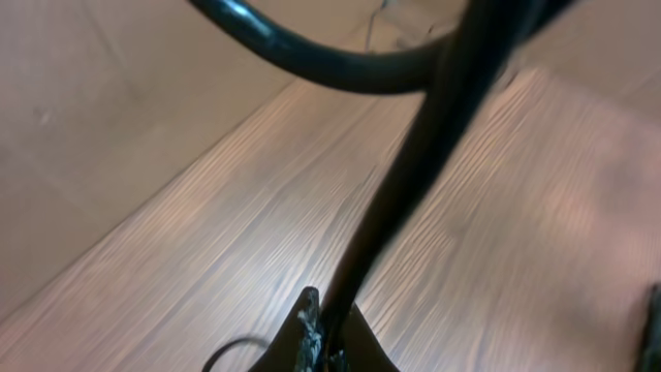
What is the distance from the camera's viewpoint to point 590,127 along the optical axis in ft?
2.37

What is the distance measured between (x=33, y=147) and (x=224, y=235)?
264mm

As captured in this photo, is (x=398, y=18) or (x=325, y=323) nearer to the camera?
(x=325, y=323)

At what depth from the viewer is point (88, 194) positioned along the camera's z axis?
45.7 centimetres

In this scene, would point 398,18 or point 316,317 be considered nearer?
point 316,317

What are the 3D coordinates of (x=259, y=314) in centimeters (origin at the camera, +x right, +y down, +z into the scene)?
(-10.4, 18.5, 48.4)

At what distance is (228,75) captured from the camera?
1.818ft

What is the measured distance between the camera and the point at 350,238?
1.801 ft

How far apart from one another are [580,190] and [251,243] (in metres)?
0.62

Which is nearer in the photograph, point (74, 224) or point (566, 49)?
point (74, 224)

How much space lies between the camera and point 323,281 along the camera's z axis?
20.28 inches

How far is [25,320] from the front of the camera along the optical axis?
45.8 centimetres

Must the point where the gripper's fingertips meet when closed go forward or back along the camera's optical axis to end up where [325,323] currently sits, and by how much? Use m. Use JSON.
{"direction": "back", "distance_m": 0.019}

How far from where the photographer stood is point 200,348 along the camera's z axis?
1.499 feet

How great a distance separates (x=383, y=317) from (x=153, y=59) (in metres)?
0.47

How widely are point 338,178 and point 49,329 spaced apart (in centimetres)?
47.6

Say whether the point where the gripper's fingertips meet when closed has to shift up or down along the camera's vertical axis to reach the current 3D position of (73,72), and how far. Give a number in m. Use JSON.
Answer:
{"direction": "up", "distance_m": 0.156}

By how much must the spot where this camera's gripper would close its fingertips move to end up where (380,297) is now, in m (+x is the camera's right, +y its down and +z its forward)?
(0.075, 0.134, 0.414)

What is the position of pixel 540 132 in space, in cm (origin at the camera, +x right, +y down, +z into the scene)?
(44.1, -11.3, 70.3)

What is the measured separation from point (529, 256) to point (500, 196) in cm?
11.5

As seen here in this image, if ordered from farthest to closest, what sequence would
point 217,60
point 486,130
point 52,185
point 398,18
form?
point 398,18 → point 486,130 → point 217,60 → point 52,185

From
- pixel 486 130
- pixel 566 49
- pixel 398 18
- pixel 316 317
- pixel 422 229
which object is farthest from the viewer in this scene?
pixel 398 18

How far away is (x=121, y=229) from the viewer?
531mm

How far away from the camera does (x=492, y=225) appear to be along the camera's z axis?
23.02 inches

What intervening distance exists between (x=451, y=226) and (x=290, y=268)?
28.2 centimetres

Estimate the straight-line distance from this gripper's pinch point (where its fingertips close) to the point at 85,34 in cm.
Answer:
40.6

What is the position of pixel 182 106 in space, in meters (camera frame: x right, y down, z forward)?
(-0.228, -0.121, 0.510)
